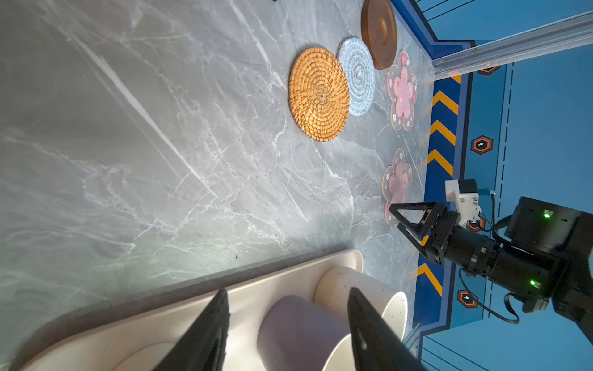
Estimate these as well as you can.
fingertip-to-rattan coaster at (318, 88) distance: 23.7 cm.
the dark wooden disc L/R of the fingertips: Right.
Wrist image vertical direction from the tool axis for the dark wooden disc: Up.
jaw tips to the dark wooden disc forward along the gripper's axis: 36.4 cm.
